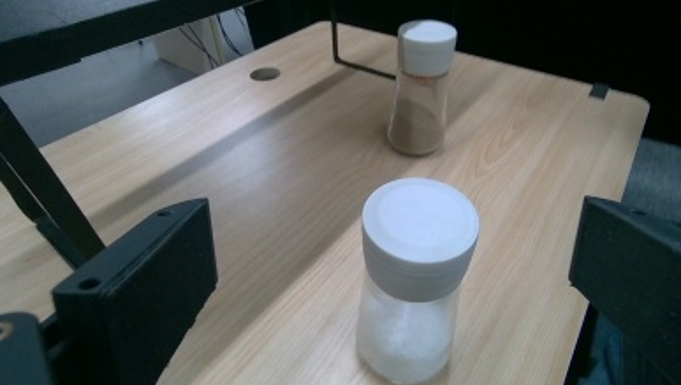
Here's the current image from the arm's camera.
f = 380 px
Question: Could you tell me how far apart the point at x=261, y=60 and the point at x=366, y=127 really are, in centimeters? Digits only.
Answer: 37.4

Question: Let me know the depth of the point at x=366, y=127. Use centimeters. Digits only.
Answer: 63.8

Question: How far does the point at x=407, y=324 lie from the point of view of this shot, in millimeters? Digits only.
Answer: 267

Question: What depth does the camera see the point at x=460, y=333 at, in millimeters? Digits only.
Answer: 355

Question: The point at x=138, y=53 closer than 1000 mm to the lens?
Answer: No

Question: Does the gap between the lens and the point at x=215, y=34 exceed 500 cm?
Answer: No

